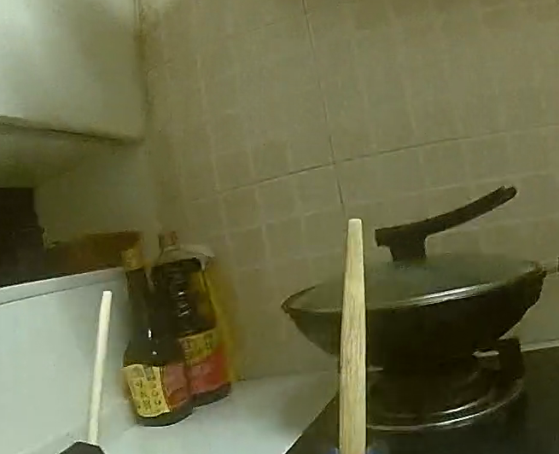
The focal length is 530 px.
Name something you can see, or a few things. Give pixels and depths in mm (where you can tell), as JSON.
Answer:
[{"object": "single darker wooden chopstick", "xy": [352, 379]}, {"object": "lidded wok", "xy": [425, 293], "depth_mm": 480}]

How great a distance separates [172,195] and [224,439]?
544 mm

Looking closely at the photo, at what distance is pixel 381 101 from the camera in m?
0.891

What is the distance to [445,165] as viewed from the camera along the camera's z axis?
85.2 centimetres

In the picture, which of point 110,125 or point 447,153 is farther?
point 110,125

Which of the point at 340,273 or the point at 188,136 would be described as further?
the point at 188,136

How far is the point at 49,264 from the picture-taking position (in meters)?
0.880

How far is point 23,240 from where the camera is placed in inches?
43.36

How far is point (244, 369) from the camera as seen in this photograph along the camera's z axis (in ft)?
3.223

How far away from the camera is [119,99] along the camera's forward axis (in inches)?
38.72

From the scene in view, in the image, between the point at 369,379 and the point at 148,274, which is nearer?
the point at 369,379

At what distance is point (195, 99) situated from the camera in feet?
3.346

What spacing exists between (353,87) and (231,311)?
1.546 feet

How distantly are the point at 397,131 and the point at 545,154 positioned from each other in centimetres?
25.5

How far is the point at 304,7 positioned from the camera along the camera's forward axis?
3.090 feet

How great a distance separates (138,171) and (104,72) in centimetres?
21.6

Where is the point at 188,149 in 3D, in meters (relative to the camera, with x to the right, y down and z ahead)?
(-0.181, -0.156, 1.026)

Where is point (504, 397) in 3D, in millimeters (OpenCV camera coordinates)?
(251, 185, 524)
